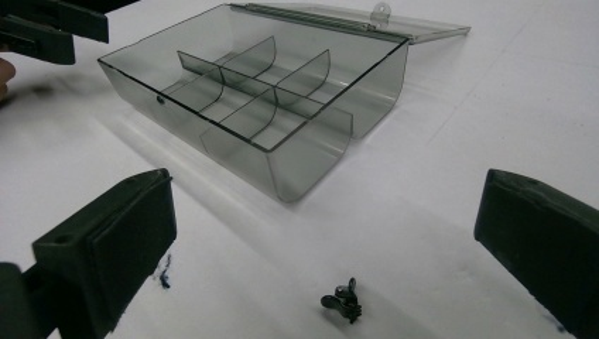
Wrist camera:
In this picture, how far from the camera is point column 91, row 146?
22.3 cm

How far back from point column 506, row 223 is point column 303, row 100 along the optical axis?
11.3 cm

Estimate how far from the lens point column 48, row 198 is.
18.9 cm

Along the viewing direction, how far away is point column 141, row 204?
7.1 cm

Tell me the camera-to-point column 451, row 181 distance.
16.0 cm

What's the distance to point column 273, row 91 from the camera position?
19.8 cm

